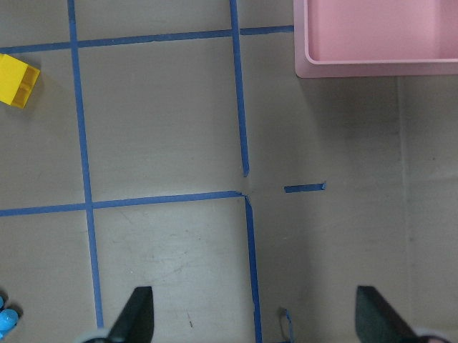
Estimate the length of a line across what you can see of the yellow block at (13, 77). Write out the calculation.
Physical size ≈ 6.2 cm
Opposite edges: (3, 101), (21, 60)
Apparent size = √((21 − 3)² + (101 − 60)²) = 45 px
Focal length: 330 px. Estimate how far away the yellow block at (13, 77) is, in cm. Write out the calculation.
Depth = focal length × physical size / apparent size = 330 × 6.2 / 45 = 45.5 cm
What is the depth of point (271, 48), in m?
0.50
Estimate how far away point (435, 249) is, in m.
0.51
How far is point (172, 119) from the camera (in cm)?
49.9
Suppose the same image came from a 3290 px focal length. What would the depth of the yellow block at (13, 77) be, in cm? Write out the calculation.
Depth = focal length × physical size / apparent size = 3290 × 6.2 / 45 = 453.3 cm
